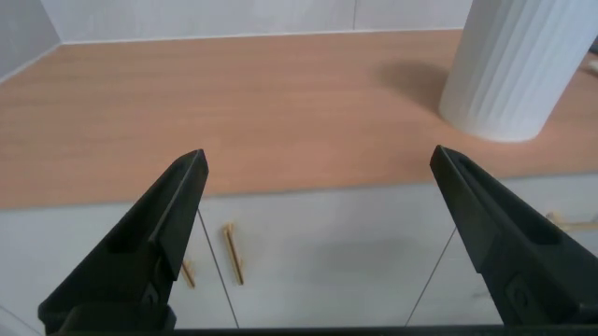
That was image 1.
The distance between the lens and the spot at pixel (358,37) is 82.3 centimetres.
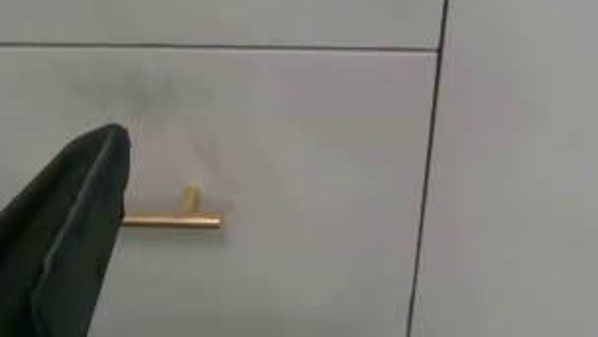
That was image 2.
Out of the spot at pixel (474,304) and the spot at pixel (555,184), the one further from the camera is the spot at pixel (474,304).
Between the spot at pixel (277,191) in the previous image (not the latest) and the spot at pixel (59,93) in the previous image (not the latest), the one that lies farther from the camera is the spot at pixel (59,93) in the previous image (not the latest).
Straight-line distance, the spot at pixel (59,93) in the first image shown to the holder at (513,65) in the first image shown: 73.7 centimetres.
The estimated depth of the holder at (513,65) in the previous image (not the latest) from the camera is 37.9 centimetres.
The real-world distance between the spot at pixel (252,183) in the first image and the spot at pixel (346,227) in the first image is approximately 17.1 centimetres.
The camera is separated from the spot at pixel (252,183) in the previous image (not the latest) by 37.1 centimetres.
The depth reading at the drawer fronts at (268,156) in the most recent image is 41.3 centimetres.
